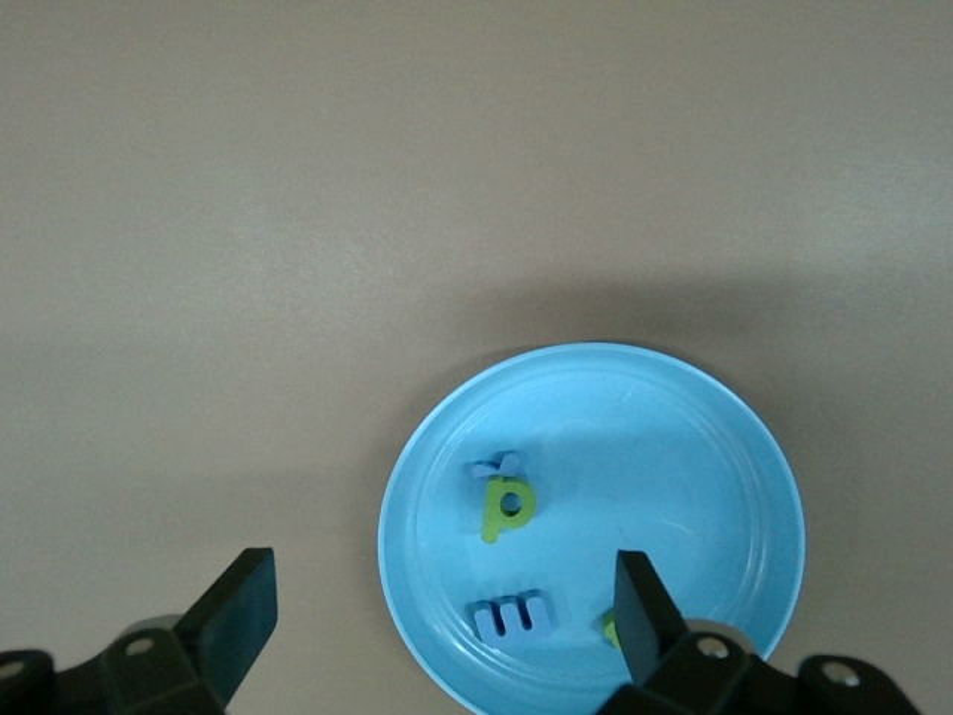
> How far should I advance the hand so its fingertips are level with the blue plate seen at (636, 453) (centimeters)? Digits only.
12.4
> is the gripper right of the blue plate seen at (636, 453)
No.
